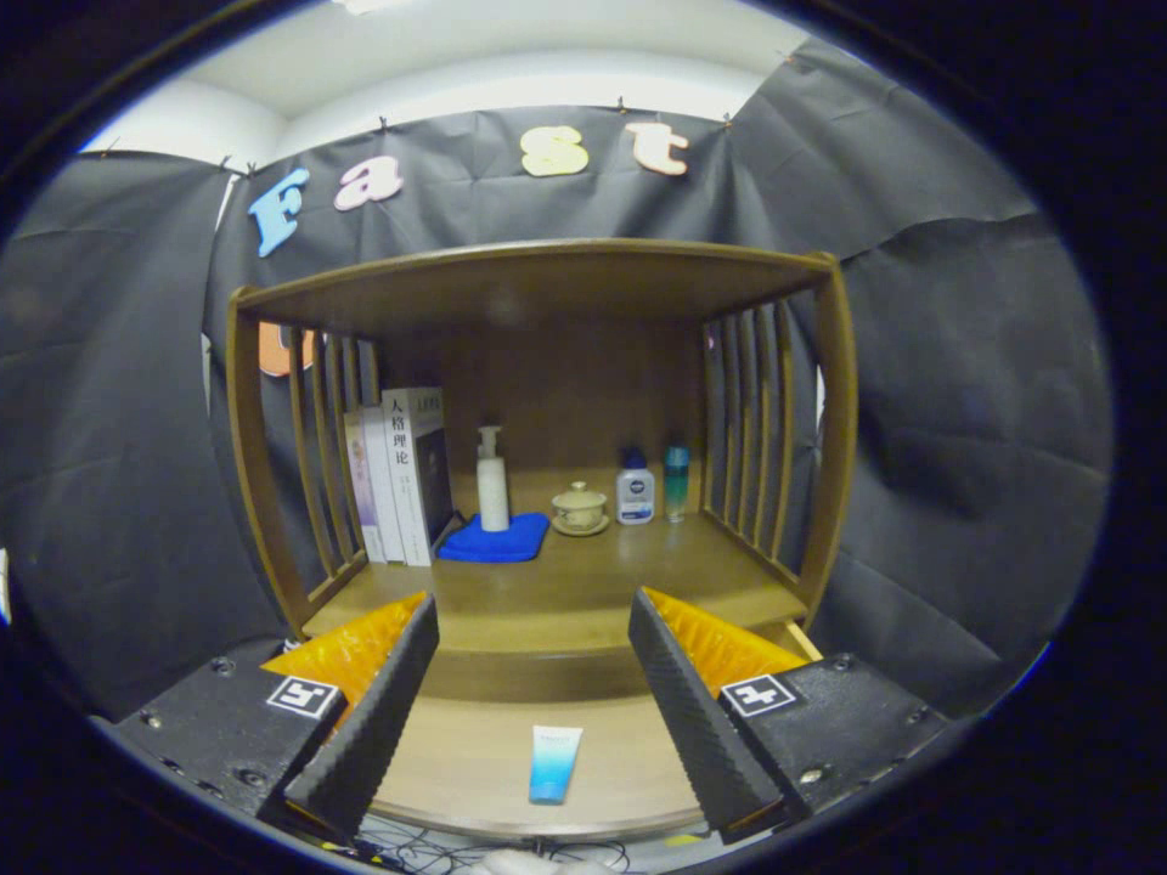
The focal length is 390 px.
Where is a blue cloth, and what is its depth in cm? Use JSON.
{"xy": [477, 545], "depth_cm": 52.9}
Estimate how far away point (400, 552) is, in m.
0.497
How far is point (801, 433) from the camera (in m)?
0.900
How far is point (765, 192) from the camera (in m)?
0.765
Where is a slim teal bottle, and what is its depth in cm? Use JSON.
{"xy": [677, 457], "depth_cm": 59.1}
